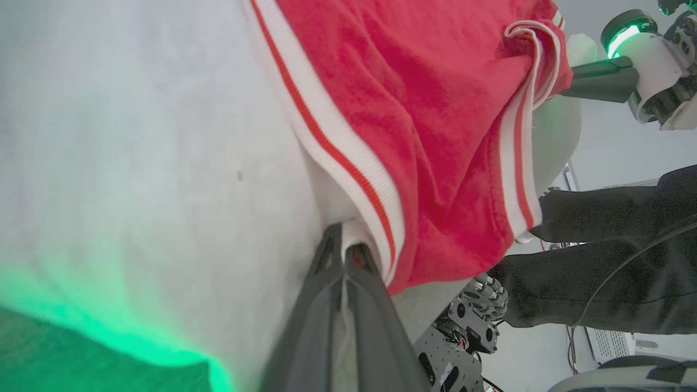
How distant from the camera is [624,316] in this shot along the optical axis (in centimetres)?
39.7

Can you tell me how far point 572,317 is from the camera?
443 mm
